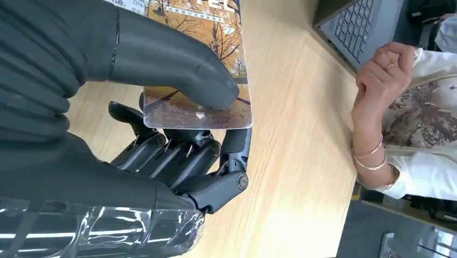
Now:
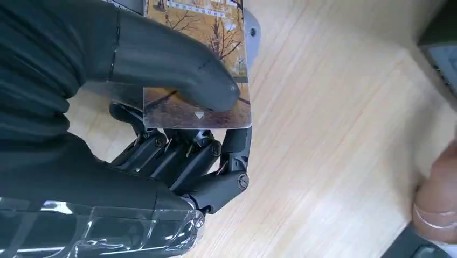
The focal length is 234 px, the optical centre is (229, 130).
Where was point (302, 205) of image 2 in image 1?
[270, 164]
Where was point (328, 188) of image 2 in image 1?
[286, 146]
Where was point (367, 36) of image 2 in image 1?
[279, 21]
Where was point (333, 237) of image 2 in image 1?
[304, 195]
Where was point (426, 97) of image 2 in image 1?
[331, 66]
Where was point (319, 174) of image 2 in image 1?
[276, 133]
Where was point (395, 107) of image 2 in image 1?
[313, 73]
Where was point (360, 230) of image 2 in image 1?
[323, 187]
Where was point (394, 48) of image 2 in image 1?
[298, 29]
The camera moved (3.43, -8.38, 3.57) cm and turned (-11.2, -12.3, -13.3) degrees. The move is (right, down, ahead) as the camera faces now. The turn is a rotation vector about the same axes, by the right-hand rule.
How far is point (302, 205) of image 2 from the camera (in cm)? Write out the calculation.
Same point in image 1: (270, 164)
Lens distortion: small
Corrected for the turn = (270, 164) rotated by (11.2, 12.3, 13.3) degrees = (319, 134)
Parallax in y = 134 - 205 = -71 px
Pixels from centre = 134 - 130 = 4 px
Depth = (focal length · move down - pixels from centre · move ahead) / parallax = (234 · (-8.38) - 4 · 3.57) / (-71) = (-1960.92 - 14.28) / (-71) = -1975.2 / (-71) = 27.8 cm
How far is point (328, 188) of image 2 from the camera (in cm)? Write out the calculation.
Same point in image 1: (286, 146)
Lens distortion: small
Corrected for the turn = (286, 146) rotated by (11.2, 12.3, 13.3) degrees = (342, 120)
Parallax in y = 120 - 188 = -68 px
Pixels from centre = 120 - 130 = -10 px
Depth = (focal length · move down - pixels from centre · move ahead) / parallax = (234 · (-8.38) - (-10) · 3.57) / (-68) = (-1960.92 - (-35.7)) / (-68) = -1925.22 / (-68) = 28.3 cm
